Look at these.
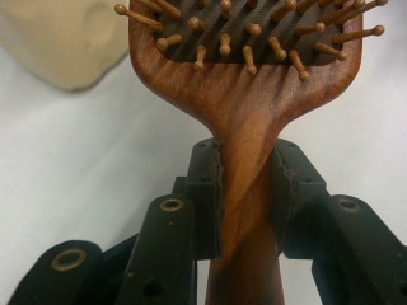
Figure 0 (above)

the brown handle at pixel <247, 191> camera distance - 3.3 inches
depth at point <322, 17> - 3.0 inches
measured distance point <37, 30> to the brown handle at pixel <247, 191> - 6.3 inches
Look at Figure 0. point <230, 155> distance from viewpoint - 3.3 inches
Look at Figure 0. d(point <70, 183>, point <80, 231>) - 1.4 inches
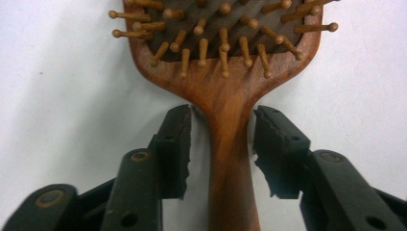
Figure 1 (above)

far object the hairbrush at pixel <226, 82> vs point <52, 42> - Point <52, 42>
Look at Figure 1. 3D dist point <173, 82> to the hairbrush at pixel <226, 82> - 0.8 inches
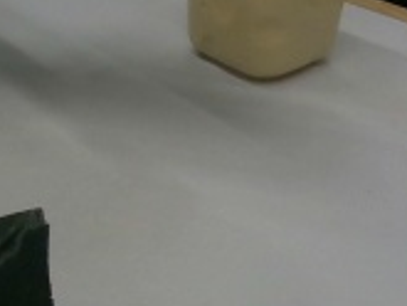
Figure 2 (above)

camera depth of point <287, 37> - 13.2 inches
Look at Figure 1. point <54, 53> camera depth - 4.2 inches
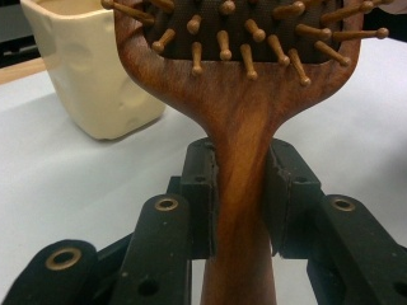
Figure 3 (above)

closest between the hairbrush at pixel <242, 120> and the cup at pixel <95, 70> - The hairbrush
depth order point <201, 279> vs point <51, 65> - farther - Point <51, 65>
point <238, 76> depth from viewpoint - 3.1 inches
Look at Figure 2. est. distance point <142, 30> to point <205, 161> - 6.9 inches
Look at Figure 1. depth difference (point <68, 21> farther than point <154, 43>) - 1.1 inches
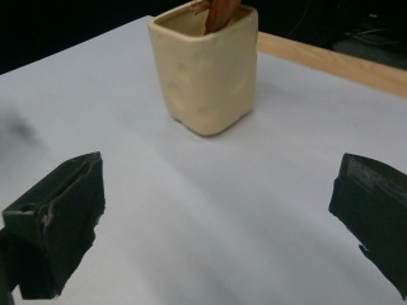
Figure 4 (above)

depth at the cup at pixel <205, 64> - 9.2 inches
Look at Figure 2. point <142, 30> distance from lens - 16.3 inches
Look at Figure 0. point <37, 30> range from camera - 6.5 inches
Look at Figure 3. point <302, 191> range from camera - 2.7 inches
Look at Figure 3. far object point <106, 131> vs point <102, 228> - Point <106, 131>
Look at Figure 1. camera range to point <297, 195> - 2.8 inches
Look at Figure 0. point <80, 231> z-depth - 7.1 inches
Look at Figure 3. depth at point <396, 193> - 8.4 inches
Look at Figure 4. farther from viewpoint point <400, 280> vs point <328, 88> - Point <328, 88>
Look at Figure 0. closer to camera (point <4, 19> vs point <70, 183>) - Point <4, 19>
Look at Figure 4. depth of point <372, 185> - 3.1 inches
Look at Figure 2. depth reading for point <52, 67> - 14.0 inches
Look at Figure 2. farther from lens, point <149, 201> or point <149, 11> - Point <149, 11>
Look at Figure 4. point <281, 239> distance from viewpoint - 8.3 inches
